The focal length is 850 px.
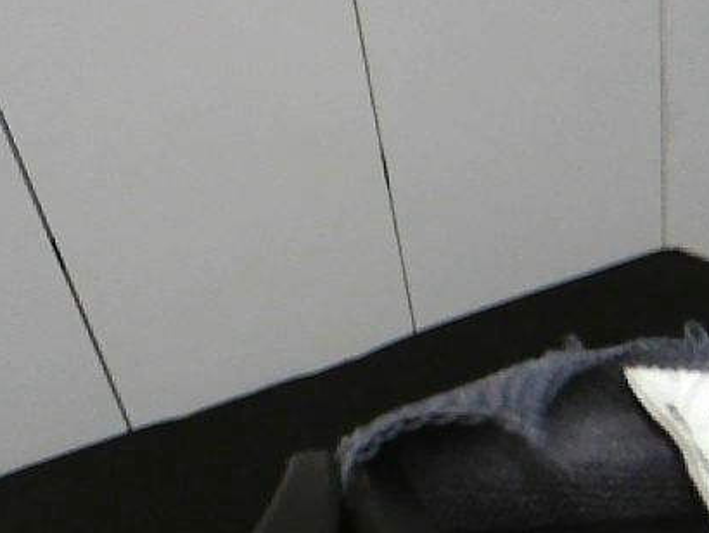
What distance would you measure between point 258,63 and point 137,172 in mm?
144

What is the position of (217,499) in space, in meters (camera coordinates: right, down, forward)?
(-0.124, 0.209, 0.762)

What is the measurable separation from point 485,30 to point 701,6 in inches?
9.27

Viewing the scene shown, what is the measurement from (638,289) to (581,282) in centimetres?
6.1

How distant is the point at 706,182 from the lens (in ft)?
3.194

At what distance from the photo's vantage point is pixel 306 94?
2.554ft

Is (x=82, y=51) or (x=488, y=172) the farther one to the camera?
(x=488, y=172)

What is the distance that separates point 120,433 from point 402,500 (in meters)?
0.819

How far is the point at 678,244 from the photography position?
1004 millimetres

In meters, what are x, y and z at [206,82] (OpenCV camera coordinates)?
(-0.128, -0.160, 0.744)

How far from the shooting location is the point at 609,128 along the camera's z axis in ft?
2.958

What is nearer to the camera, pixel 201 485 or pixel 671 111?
pixel 201 485

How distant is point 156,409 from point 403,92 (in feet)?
1.321

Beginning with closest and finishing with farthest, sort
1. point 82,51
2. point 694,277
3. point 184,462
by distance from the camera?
1. point 82,51
2. point 184,462
3. point 694,277

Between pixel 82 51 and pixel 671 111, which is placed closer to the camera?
pixel 82 51

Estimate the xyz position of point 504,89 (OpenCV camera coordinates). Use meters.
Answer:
(0.146, -0.173, 0.840)

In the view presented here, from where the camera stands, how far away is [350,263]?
0.872 m

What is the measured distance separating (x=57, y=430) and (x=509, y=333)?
47.0 cm

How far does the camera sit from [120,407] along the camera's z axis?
0.854 meters

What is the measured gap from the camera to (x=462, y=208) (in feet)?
2.912

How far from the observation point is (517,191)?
90.1 cm

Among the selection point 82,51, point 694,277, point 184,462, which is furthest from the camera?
point 694,277

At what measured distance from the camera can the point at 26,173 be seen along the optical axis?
28.69 inches
